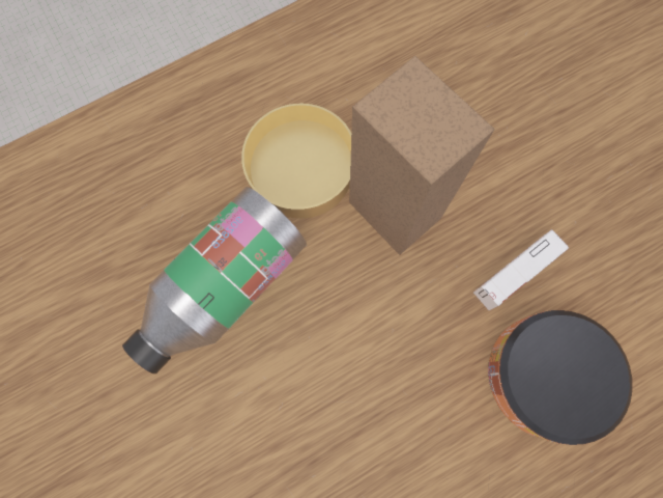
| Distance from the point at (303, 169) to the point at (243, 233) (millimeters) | 93 |
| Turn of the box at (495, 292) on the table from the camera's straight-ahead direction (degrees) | 57 |
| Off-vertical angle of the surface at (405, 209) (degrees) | 0 |
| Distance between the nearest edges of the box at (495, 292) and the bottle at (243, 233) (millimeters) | 126 |
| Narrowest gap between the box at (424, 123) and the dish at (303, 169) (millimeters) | 4 |
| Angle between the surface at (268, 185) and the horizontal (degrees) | 0 |
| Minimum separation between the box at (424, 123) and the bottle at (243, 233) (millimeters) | 50 |
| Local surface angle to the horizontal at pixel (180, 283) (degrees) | 11 |
